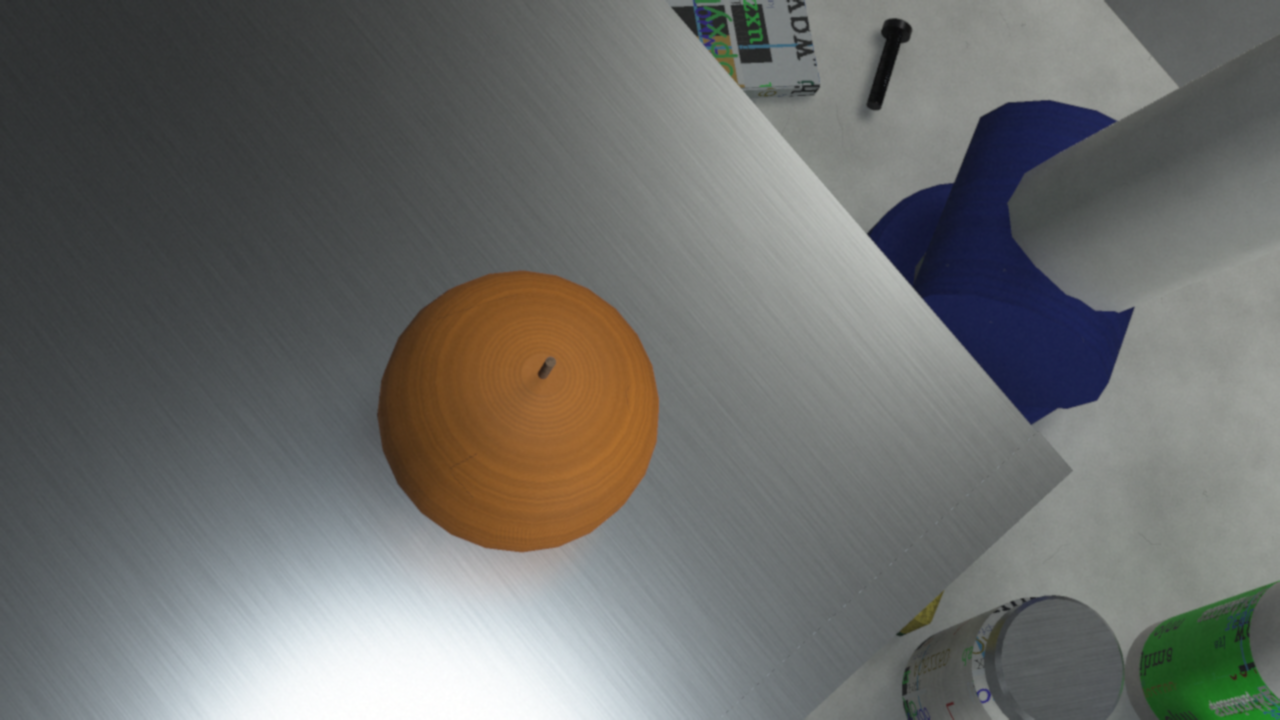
Depth-wise, of the surface at (867, 426) and the bolt seen at (887, 61), the nearer is the surface at (867, 426).
The surface at (937, 198) sits 35.4 in from the camera.
When the surface at (557, 49) and the jar seen at (1018, 665) are compared by camera distance, the farther is the jar seen at (1018, 665).
The scene depth at the surface at (995, 680) is 30.0 in.
The surface at (1110, 656) lies at roughly 30.4 in from the camera.
Comparing how far the surface at (1218, 61) and the surface at (933, 20) are from the camera, the nearer is the surface at (933, 20).
